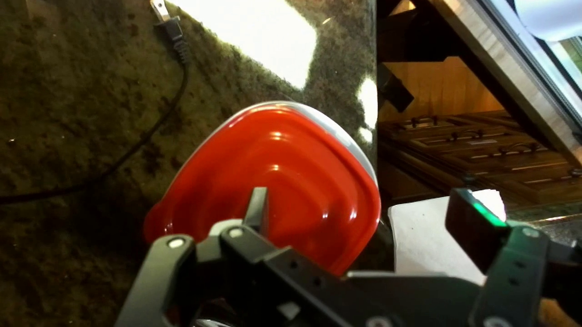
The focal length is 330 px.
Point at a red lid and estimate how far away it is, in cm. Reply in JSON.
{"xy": [271, 150], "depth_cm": 24.9}
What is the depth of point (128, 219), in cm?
33.2
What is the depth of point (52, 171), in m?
0.308
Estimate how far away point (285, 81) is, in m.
0.323
